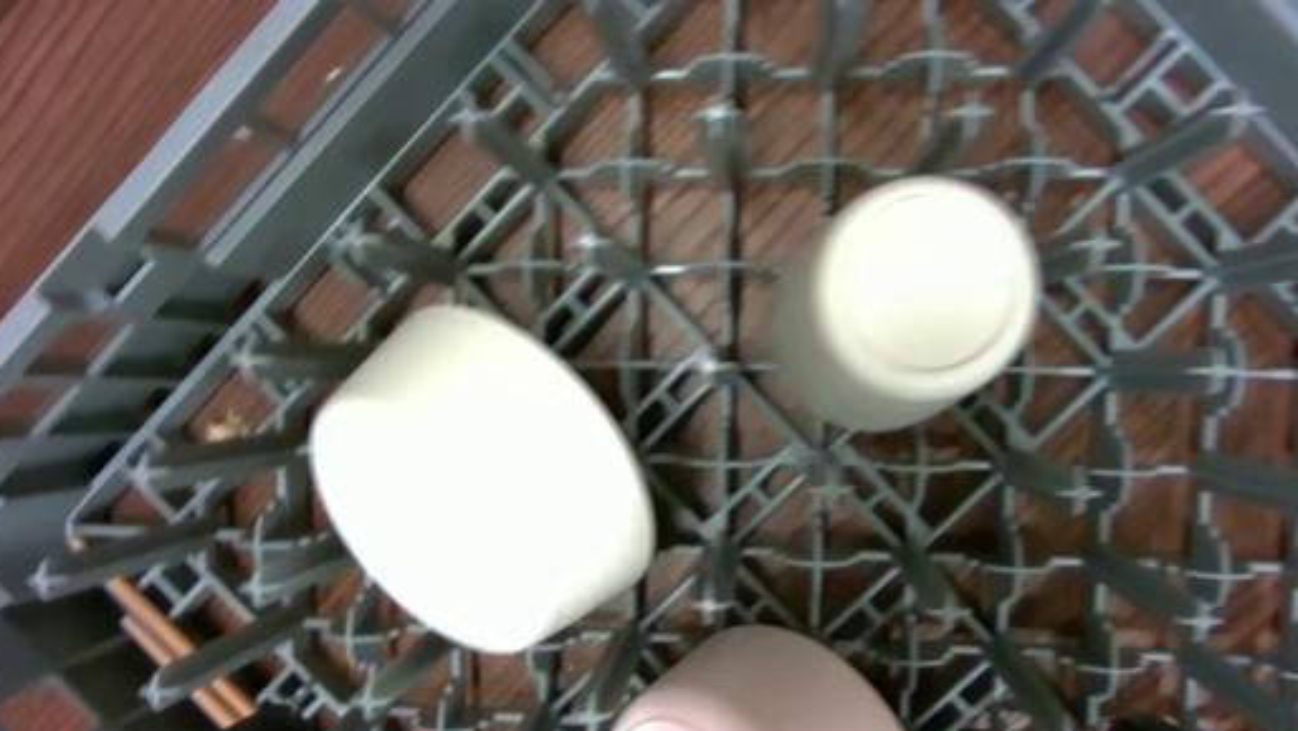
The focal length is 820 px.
From the image, the width of the white cup seen at (476, 471) is estimated at 103 mm.
